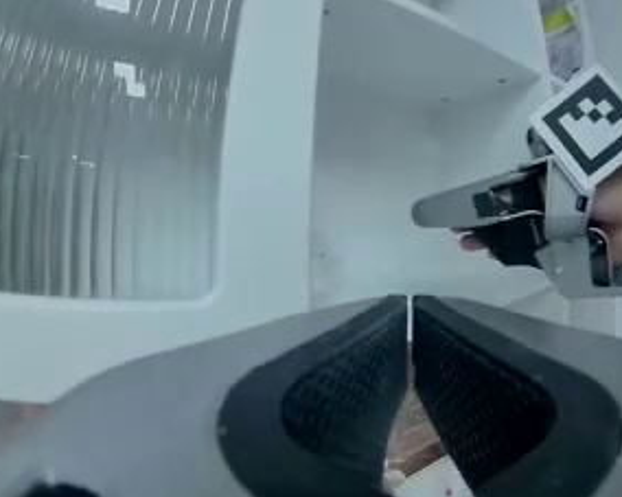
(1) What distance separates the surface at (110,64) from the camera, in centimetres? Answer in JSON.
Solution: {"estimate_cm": 17.0}
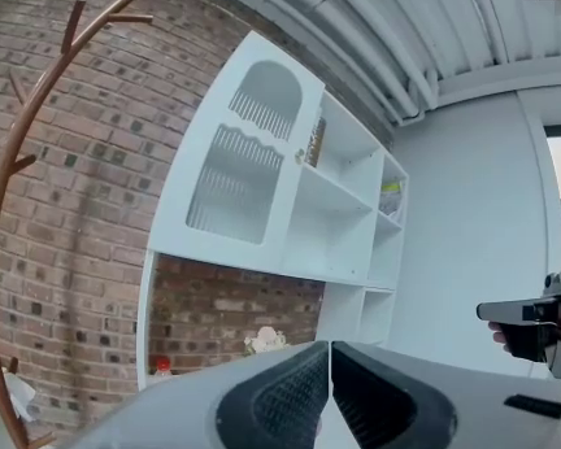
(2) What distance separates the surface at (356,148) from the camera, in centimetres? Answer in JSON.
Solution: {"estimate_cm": 86.9}
